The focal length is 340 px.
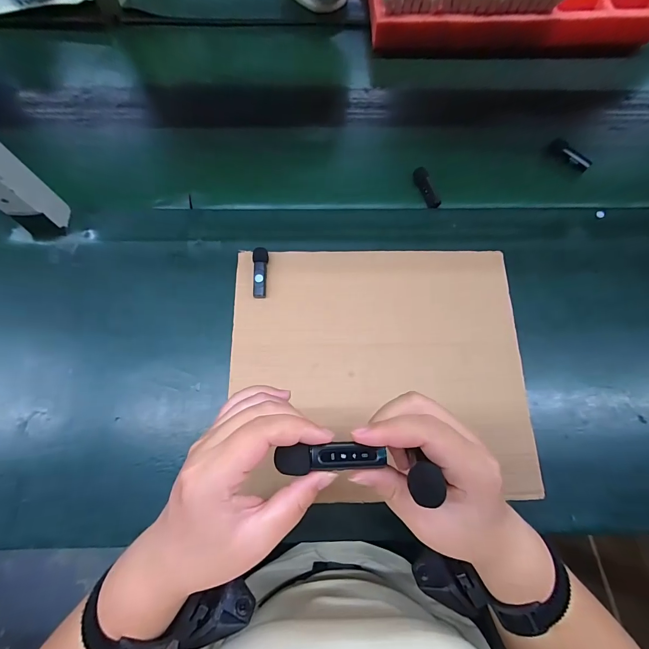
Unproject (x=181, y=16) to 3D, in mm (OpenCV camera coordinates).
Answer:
(-263, -567, 617)

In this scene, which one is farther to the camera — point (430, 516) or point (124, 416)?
point (124, 416)

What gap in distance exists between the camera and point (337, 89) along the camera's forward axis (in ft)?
2.344

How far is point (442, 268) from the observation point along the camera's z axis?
0.456m

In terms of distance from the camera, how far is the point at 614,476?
1.234 ft

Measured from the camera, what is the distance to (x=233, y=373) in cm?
39.8

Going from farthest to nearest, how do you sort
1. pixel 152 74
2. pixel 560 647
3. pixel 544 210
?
pixel 152 74
pixel 544 210
pixel 560 647

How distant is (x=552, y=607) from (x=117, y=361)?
0.466m

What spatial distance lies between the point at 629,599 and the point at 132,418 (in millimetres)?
754

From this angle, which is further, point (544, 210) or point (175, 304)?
point (544, 210)

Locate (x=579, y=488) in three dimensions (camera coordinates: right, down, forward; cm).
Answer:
(28.1, 18.0, 36.9)

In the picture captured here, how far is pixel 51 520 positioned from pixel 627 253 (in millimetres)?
754

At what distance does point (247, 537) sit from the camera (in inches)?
7.18

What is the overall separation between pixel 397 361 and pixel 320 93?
634 millimetres

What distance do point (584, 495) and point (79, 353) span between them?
60.2cm

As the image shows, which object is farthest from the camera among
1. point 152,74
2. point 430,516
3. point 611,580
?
point 152,74

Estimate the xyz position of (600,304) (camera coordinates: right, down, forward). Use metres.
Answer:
(0.352, -0.025, 0.427)

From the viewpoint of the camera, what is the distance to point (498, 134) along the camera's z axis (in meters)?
0.576

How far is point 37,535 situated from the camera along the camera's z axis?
355mm

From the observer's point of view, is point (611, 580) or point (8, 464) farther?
point (611, 580)

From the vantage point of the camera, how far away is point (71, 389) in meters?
0.397

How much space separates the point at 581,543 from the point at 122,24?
3.914ft

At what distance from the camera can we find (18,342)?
0.406 meters
